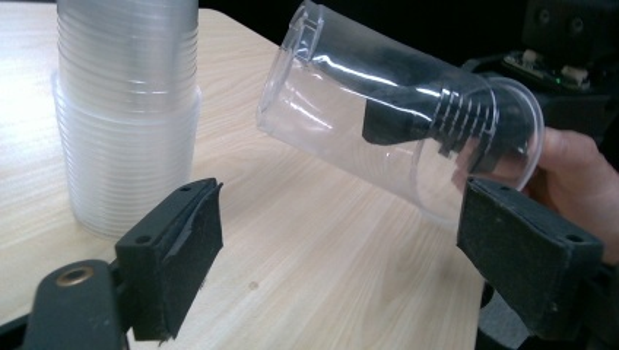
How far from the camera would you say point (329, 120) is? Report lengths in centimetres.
It's about 11.3 cm away.

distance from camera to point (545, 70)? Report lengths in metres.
It's about 0.179 m away.

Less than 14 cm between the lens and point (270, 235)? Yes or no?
No.

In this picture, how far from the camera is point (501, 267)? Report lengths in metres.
Around 0.075 m.

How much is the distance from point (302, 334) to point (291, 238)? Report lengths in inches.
It's about 3.0 in.

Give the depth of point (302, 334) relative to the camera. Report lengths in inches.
Depth: 7.8 in.

